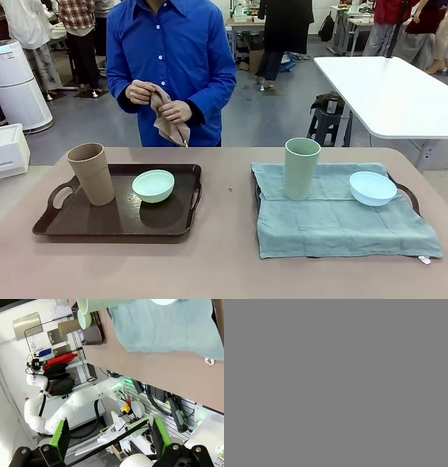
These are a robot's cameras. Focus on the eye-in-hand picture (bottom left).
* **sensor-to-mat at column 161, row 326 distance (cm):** 37.4
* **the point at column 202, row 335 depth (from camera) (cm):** 26.8
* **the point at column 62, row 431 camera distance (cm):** 11.9
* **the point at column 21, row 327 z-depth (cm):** 329.8
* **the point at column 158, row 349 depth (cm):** 41.8
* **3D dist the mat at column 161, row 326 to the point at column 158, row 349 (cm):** 7.0
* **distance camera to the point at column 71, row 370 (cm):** 428.9
